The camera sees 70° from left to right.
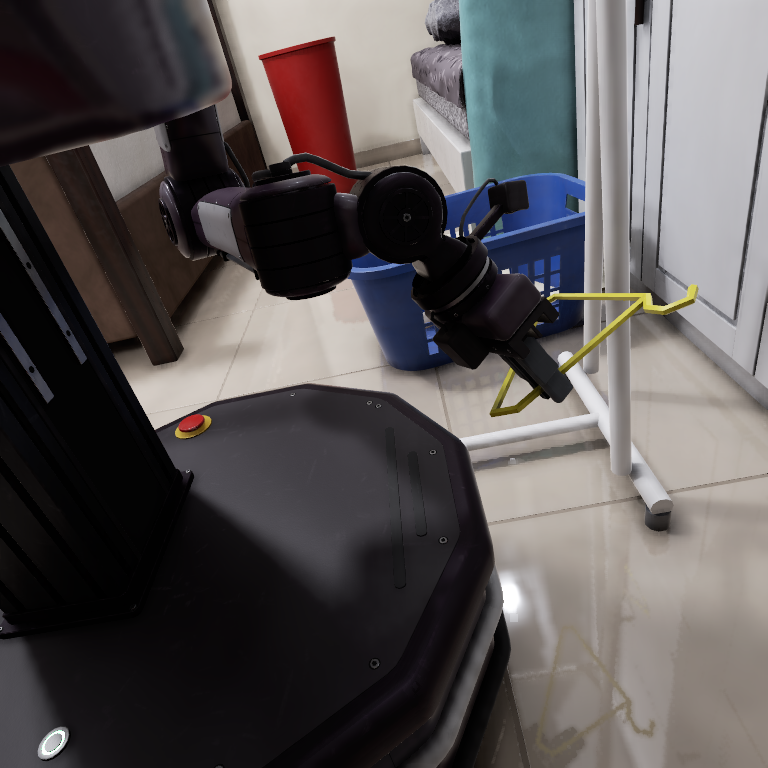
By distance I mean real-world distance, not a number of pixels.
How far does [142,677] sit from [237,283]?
67.41 inches

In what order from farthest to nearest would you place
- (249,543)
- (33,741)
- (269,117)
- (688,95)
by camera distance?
1. (269,117)
2. (688,95)
3. (249,543)
4. (33,741)

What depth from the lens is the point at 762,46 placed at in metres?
0.693

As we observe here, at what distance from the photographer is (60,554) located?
43.5cm

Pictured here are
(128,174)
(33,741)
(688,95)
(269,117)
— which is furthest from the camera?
(269,117)

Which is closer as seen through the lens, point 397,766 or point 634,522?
point 397,766

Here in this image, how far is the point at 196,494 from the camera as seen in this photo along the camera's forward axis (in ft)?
1.917

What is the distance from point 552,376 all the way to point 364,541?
0.717ft

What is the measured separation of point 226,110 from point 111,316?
179.4 centimetres

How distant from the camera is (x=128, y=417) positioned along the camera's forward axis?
524mm

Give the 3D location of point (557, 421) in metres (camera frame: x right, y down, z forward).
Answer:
(0.281, 0.061, 0.882)

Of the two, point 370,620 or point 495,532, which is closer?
point 370,620

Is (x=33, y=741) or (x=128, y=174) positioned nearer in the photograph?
(x=33, y=741)

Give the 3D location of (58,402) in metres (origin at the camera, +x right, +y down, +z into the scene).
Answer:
(-0.257, 0.015, 0.430)

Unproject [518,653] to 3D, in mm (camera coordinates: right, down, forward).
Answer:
(156, 313, 632)

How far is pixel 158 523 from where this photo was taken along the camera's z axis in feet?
1.752

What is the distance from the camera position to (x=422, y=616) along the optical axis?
0.407 metres

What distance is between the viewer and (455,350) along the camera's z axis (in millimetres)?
434

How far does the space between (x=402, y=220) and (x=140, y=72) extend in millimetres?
180

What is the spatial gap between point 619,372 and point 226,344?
114.3cm

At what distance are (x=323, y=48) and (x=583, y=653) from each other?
262.0 centimetres

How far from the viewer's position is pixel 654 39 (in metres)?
0.946

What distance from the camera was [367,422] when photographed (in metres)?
0.629
